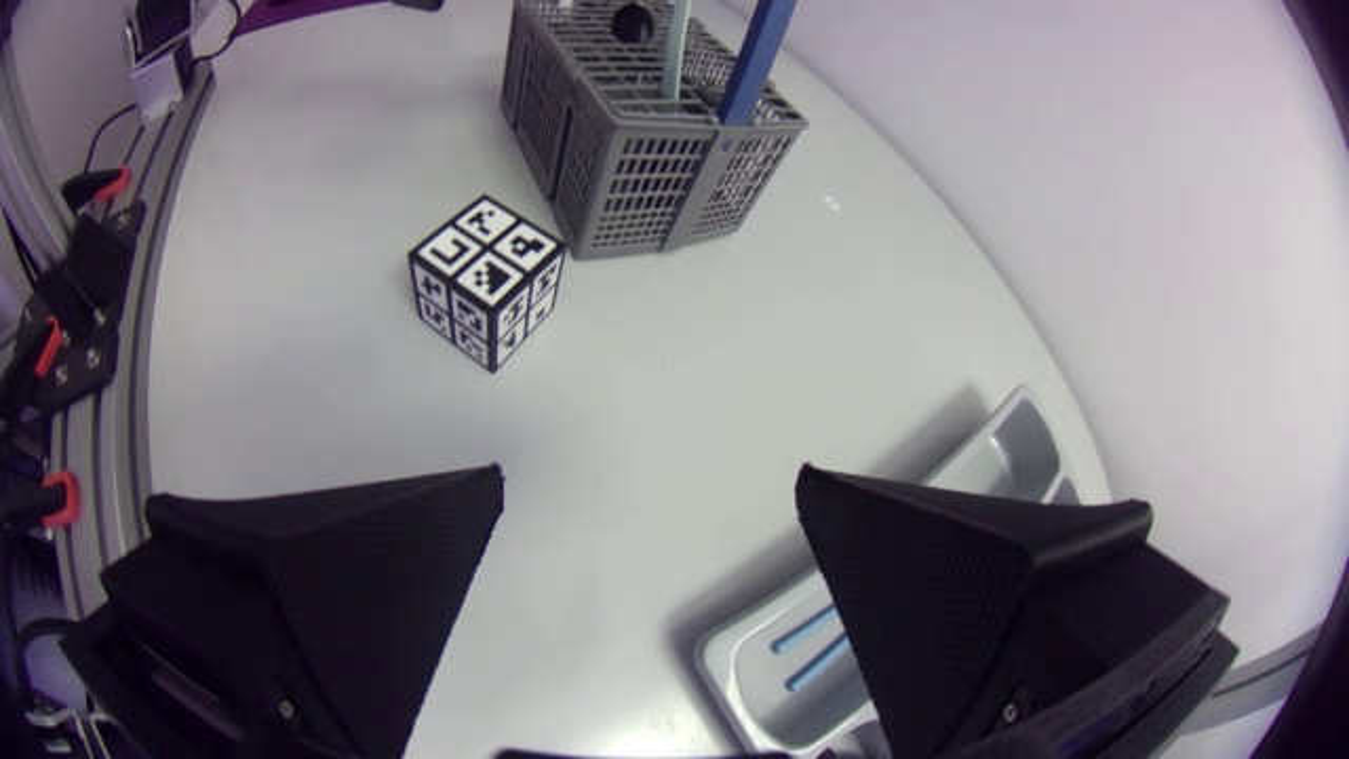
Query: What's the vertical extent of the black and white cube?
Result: It stands 6.0 centimeters high.
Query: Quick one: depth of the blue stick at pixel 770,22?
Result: 19.7 centimeters.
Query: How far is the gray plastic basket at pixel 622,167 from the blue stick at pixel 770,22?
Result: My estimate is 11.6 centimeters.
